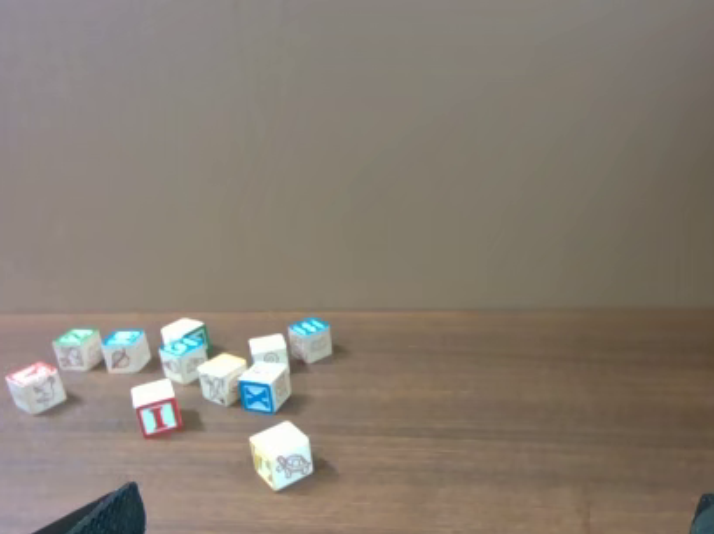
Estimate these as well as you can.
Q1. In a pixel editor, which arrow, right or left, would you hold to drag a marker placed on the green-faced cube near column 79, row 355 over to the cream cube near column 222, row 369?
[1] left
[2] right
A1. 2

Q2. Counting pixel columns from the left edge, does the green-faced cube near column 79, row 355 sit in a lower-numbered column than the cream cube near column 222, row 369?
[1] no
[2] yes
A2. 2

